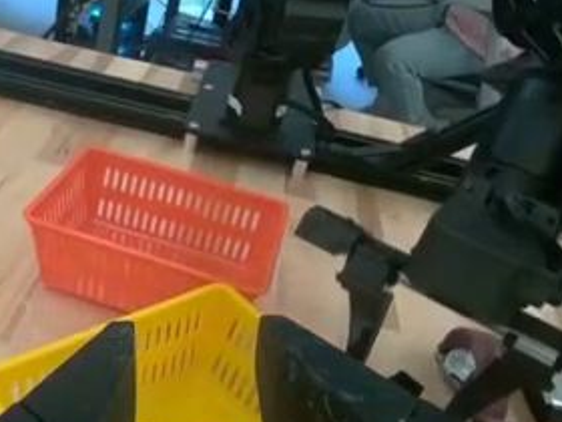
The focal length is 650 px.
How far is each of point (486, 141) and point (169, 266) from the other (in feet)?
0.591

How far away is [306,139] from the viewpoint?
0.650m

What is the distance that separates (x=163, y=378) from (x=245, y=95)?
336mm

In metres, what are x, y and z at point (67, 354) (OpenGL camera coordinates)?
(-0.100, -0.068, -0.293)

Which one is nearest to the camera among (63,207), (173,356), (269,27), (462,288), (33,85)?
(462,288)

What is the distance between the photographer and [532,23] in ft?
1.120

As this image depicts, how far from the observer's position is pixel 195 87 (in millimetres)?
757

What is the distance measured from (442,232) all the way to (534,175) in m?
0.050

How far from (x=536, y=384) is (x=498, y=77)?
16.4 cm

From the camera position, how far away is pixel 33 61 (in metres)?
0.671

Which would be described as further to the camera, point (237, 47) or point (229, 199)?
point (237, 47)

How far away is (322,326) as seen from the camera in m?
0.455

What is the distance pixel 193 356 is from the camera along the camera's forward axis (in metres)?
0.371

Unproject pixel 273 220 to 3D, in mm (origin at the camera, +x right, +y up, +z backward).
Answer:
(-7, -6, -463)

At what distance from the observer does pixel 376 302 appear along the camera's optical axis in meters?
0.374

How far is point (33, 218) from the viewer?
1.215ft

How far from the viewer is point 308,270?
509mm

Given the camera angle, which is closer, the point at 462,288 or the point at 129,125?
the point at 462,288

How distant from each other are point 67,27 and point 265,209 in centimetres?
218.1

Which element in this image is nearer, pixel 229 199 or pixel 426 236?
pixel 426 236

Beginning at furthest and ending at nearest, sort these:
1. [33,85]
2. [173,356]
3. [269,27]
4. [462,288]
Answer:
[33,85]
[269,27]
[173,356]
[462,288]

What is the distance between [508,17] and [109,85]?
17.01 inches

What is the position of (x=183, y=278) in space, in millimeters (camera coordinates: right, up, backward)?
(-57, -39, -374)
